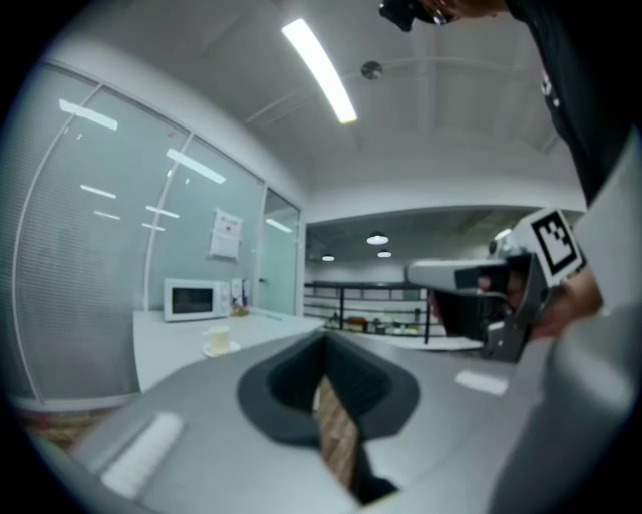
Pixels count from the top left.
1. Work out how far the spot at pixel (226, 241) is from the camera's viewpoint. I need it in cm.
138cm
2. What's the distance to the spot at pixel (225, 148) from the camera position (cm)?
128cm
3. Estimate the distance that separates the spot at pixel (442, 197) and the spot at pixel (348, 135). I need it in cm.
189cm
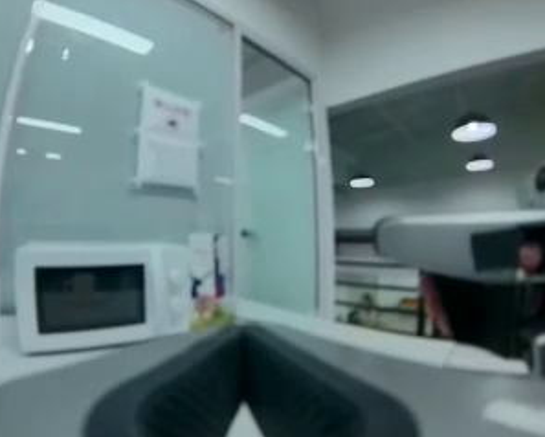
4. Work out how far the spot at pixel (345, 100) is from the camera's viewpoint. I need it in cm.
220cm
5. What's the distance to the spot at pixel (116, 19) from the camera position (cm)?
94cm
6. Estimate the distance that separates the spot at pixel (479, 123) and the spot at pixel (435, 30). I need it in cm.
173cm
